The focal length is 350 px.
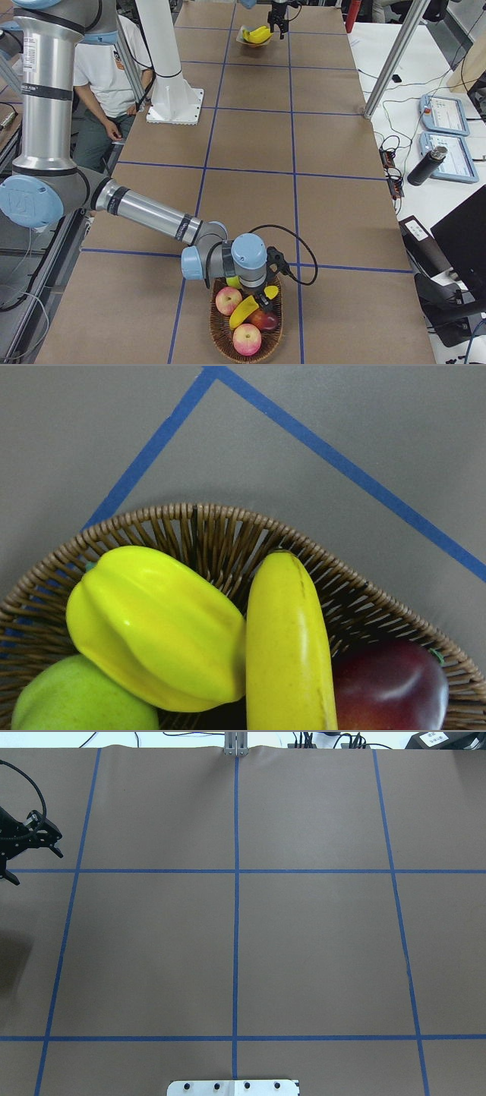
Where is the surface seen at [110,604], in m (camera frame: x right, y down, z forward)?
(-0.057, 0.025, 0.151)

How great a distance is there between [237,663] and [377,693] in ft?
0.234

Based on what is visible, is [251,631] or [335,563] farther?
[335,563]

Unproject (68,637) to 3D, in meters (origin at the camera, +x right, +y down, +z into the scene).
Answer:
(-0.101, 0.052, 0.202)

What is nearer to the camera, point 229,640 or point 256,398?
point 229,640

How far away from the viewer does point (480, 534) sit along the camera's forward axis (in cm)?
24.8

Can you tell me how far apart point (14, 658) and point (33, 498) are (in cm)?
9.4

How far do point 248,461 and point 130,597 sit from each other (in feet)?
0.397

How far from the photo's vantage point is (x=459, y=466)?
0.246 m

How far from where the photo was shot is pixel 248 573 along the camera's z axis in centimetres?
21.4

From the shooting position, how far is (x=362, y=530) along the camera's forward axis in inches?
9.39

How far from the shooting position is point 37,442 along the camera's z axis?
215 mm

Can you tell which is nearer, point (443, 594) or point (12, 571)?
point (12, 571)

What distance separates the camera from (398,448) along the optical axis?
0.241m

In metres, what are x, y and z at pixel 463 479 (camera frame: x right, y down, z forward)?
(0.156, -0.048, 0.247)

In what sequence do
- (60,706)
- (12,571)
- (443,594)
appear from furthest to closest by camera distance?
(443,594) → (12,571) → (60,706)

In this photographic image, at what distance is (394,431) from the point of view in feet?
0.791

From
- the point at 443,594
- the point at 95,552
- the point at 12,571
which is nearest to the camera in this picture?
the point at 95,552

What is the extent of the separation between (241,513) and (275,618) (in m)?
0.062

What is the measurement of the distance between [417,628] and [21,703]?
0.207 meters

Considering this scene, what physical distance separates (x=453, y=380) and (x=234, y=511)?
19.2cm

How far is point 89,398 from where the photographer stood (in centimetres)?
21.9

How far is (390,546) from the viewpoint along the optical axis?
0.241m
